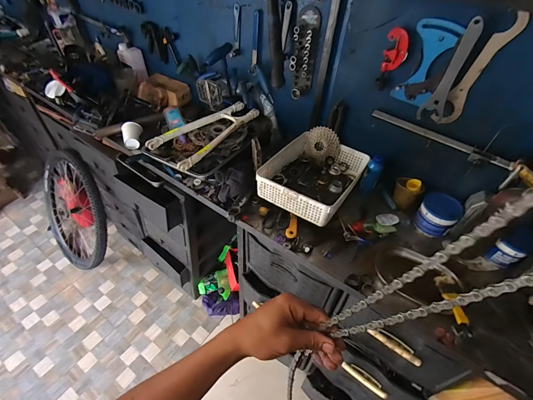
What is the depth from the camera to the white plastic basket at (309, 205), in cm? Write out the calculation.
Edge pixels: (270, 158), (347, 196)
Physical size across the line of sight: about 27.5 cm
Size in pixels = sqrt((347 - 270)^2 + (196 - 158)^2) = 86 px
Focal length: about 290 px
Distance from the camera = focal length * physical size / size in pixels = 290 * 27.5 / 86 = 92.7 cm
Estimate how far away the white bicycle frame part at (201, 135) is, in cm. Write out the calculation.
Edge pixels: (150, 155), (257, 110)
Physical size across the line of sight: about 39.8 cm
Size in pixels = sqrt((257 - 150)^2 + (155 - 110)^2) = 116 px
Distance from the camera = focal length * physical size / size in pixels = 290 * 39.8 / 116 = 99.5 cm
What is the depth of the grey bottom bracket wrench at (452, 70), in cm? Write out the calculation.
Edge pixels: (480, 15), (419, 119)
Physical size across the line of sight: about 29.1 cm
Size in pixels = sqrt((480 - 419)^2 + (119 - 15)^2) = 121 px
Distance from the camera = focal length * physical size / size in pixels = 290 * 29.1 / 121 = 69.7 cm
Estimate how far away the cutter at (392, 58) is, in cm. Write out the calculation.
Edge pixels: (398, 26), (381, 89)
Physical size across the line of sight: about 17.0 cm
Size in pixels = sqrt((398 - 381)^2 + (89 - 26)^2) = 65 px
Distance from the camera = focal length * physical size / size in pixels = 290 * 17.0 / 65 = 75.8 cm
